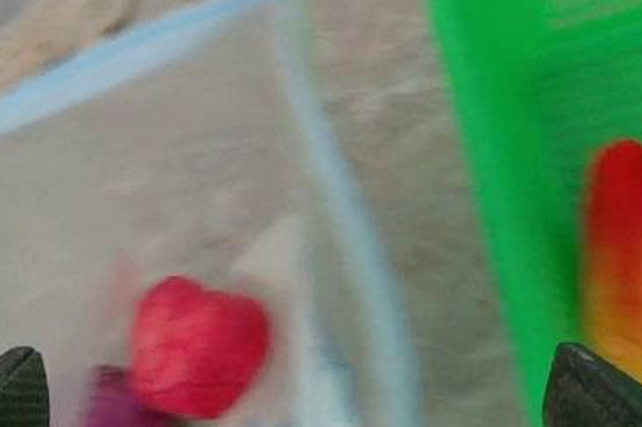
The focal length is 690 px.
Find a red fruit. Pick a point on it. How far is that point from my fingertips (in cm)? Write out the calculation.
Where the fingertips would meet: at (295, 384), depth ≈ 9.5 cm
Red fruit: at (201, 341), depth ≈ 33.1 cm
Forward = object depth - fingertip depth = 33.1 - 9.5 = 23.6 cm
Right of the fingertips ≈ -4.0 cm
Down from the fingertips ≈ 6.6 cm
Total distance = sqrt(forward^2 + right^2 + down^2) = sqrt(23.6^2 + (-4.0)^2 + 6.6^2) = 24.8 cm
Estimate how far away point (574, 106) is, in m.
0.40
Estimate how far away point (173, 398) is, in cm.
33.0
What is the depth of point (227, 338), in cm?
33.7
